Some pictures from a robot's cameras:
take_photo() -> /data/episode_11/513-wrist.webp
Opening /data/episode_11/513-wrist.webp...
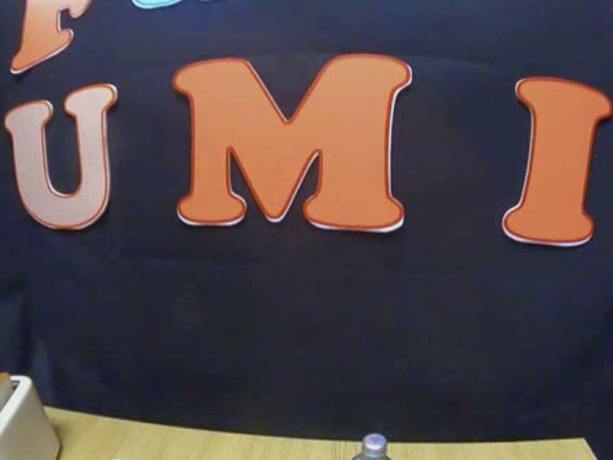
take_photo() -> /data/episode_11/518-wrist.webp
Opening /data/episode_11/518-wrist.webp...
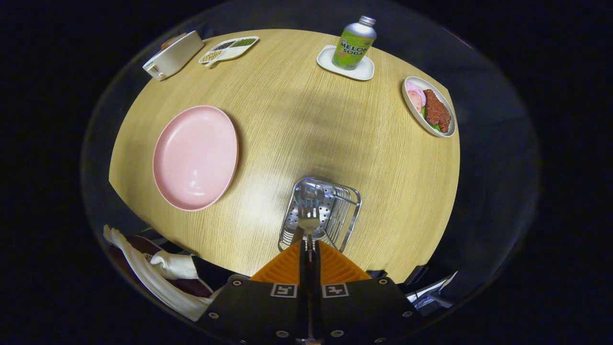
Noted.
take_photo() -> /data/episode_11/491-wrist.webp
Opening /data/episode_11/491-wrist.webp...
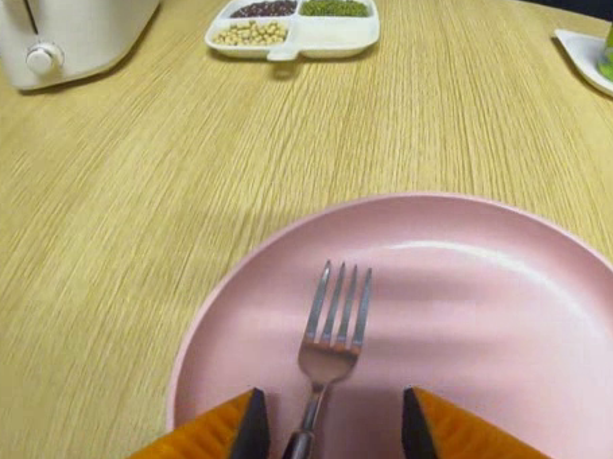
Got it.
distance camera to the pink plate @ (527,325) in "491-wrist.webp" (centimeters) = 18
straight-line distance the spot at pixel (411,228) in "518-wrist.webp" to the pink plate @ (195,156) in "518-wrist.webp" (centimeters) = 46
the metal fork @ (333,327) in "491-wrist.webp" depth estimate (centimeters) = 18
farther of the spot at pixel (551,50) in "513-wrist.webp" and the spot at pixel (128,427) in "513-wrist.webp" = spot at pixel (128,427) in "513-wrist.webp"
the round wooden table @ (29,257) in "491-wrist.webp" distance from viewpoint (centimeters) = 22
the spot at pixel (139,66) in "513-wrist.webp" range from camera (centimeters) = 64
